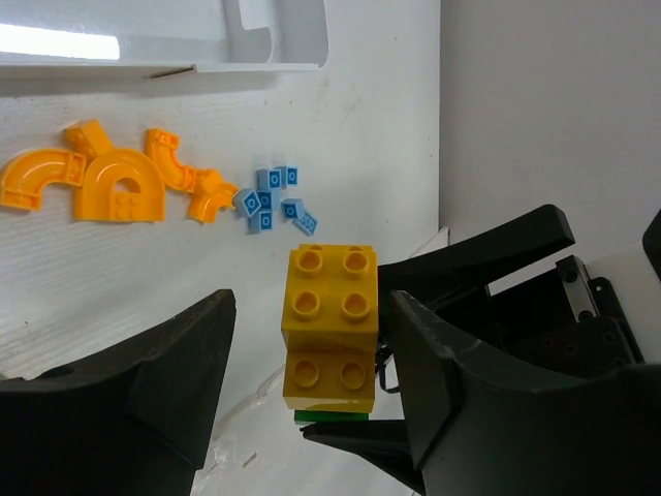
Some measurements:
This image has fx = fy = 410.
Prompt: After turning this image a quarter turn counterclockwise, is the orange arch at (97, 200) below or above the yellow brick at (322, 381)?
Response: Below.

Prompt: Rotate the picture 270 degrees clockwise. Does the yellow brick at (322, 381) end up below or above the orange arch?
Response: Above.

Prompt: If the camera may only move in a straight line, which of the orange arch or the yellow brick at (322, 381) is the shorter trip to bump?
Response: The yellow brick.

